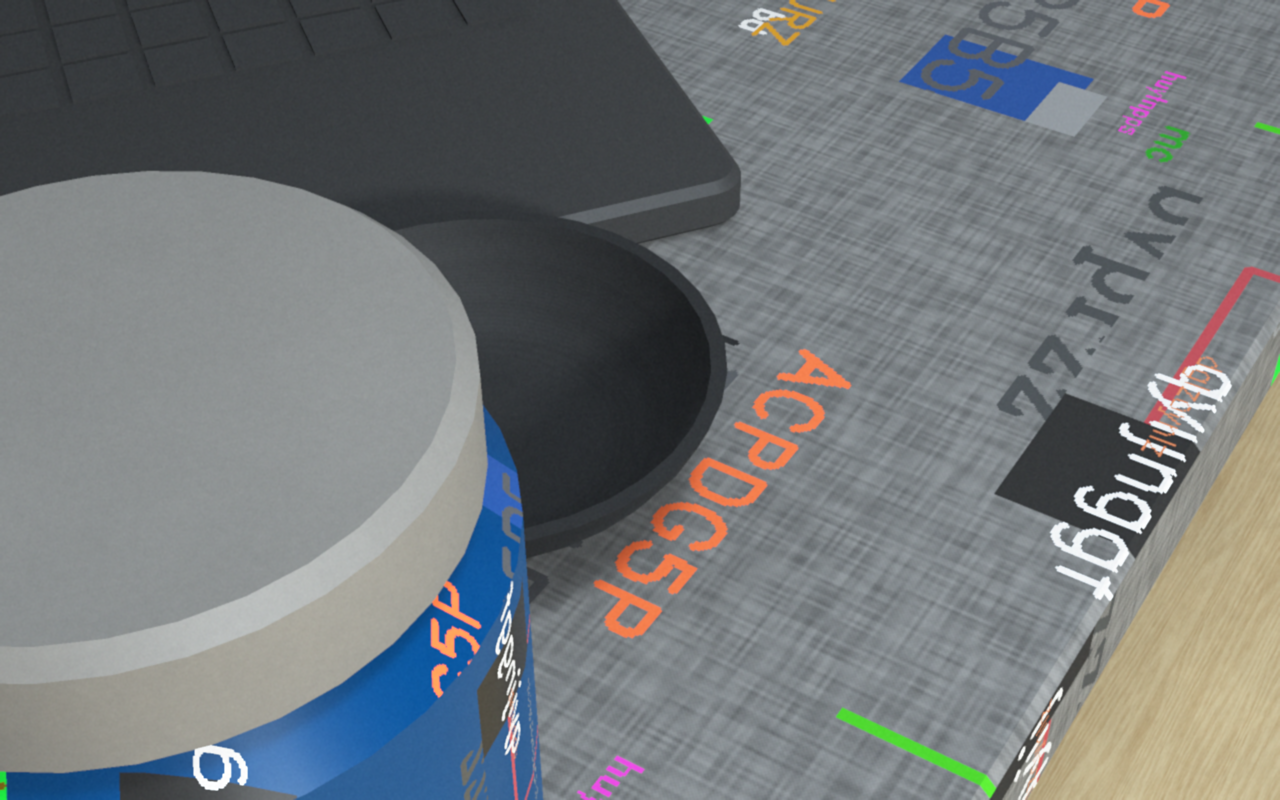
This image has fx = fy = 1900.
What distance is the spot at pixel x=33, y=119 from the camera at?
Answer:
435 mm
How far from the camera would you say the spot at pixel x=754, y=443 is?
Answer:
369 mm
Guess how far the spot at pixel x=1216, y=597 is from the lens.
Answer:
1167 mm
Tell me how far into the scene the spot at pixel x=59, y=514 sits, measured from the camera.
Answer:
157 mm
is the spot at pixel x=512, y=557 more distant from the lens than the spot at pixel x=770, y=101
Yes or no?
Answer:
no
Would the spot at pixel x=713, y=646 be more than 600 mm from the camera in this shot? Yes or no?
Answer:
no
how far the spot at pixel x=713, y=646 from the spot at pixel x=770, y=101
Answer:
174 mm
